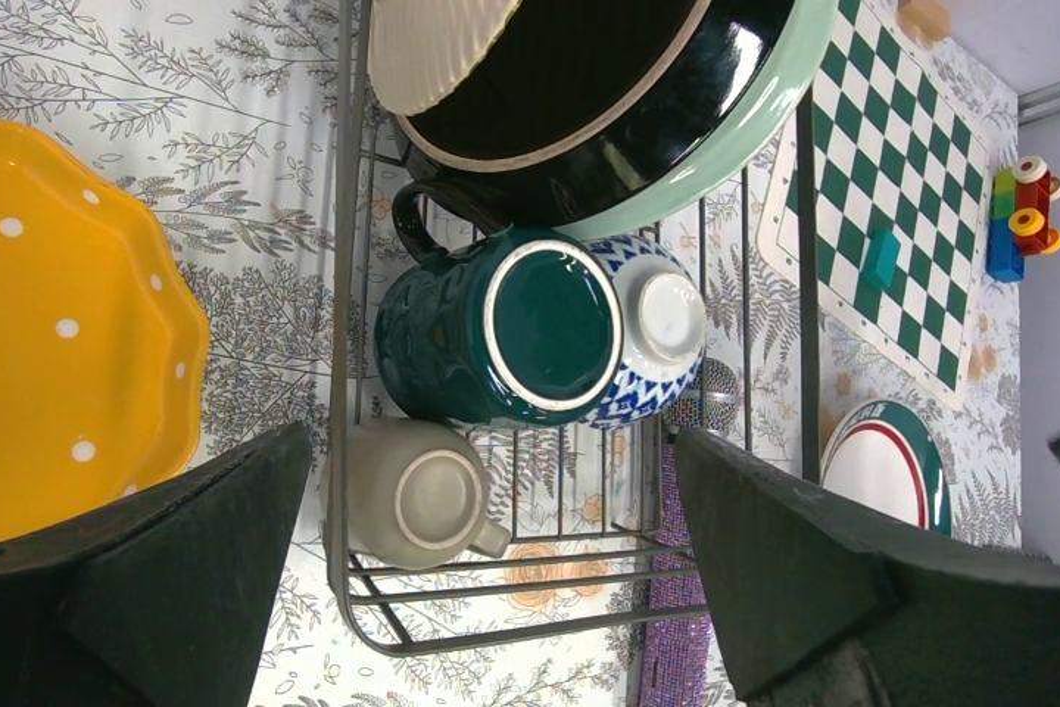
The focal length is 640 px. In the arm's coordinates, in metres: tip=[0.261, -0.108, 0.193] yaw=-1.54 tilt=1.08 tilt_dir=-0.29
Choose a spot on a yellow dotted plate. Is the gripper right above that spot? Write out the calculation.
Yellow dotted plate: at (39, 330)
Where the gripper would land: (296, 437)
Gap right in the picture ≈ -0.106 m
Gap up in the picture ≈ 0.041 m
Picture right, in the arm's axes = (cos(yaw), sin(yaw)) = (cos(-1.54), sin(-1.54)) = (0.031, -1.000)
Picture up, in the arm's axes = (-sin(yaw), cos(yaw)) = (1.000, 0.031)
Move = gap right × picture right + gap up × picture up = -0.106 × (0.031, -1.000) + 0.041 × (1.000, 0.031) = (0.038, 0.107) m
Goal = tip + move = (0.261, -0.108) + (0.038, 0.107) = (0.299, -0.001) m
Length of the move = √(0.038² + 0.107²) = 0.114 m
Lined up (within 0.02 m)? 0.114 ≥ 0.02, so no
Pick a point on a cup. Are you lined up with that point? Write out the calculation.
Cup: at (415, 475)
Where the gripper would land: (296, 437)
Gap right in the picture ≈ 0.029 m
Gap up in the picture ≈ -0.015 m
Picture right, in the arm's axes = (cos(yaw), sin(yaw)) = (cos(-1.54), sin(-1.54)) = (0.031, -1.000)
Picture up, in the arm's axes = (-sin(yaw), cos(yaw)) = (1.000, 0.031)
Move = gap right × picture right + gap up × picture up = 0.029 × (0.031, -1.000) + (-0.015) × (1.000, 0.031) = (-0.014, -0.029) m
Goal = tip + move = (0.261, -0.108) + (-0.014, -0.029) = (0.247, -0.137) m
Length of the move = √((-0.014)² + (-0.029)²) = 0.032 m
Lined up (within 0.02 m)? 0.032 ≥ 0.02, so no
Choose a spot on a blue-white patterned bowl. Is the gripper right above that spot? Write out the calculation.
Blue-white patterned bowl: at (658, 293)
Where the gripper would land: (296, 437)
Gap right in the picture ≈ 0.162 m
Gap up in the picture ≈ 0.074 m
Picture right, in the arm's axes = (cos(yaw), sin(yaw)) = (cos(-1.54), sin(-1.54)) = (0.031, -1.000)
Picture up, in the arm's axes = (-sin(yaw), cos(yaw)) = (1.000, 0.031)
Move = gap right × picture right + gap up × picture up = 0.162 × (0.031, -1.000) + 0.074 × (1.000, 0.031) = (0.079, -0.160) m
Goal = tip + move = (0.261, -0.108) + (0.079, -0.160) = (0.340, -0.268) m
Length of the move = √(0.079² + (-0.160)²) = 0.178 m
Lined up (within 0.02 m)? 0.178 ≥ 0.02, so no
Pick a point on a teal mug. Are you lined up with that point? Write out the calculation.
Teal mug: at (498, 320)
Where the gripper would land: (296, 437)
Gap right in the picture ≈ 0.047 m
Gap up in the picture ≈ 0.045 m
Picture right, in the arm's axes = (cos(yaw), sin(yaw)) = (cos(-1.54), sin(-1.54)) = (0.031, -1.000)
Picture up, in the arm's axes = (-sin(yaw), cos(yaw)) = (1.000, 0.031)
Move = gap right × picture right + gap up × picture up = 0.047 × (0.031, -1.000) + 0.045 × (1.000, 0.031) = (0.046, -0.046) m
Goal = tip + move = (0.261, -0.108) + (0.046, -0.046) = (0.307, -0.154) m
Length of the move = √(0.046² + (-0.046)²) = 0.065 m
Lined up (within 0.02 m)? 0.065 ≥ 0.02, so no
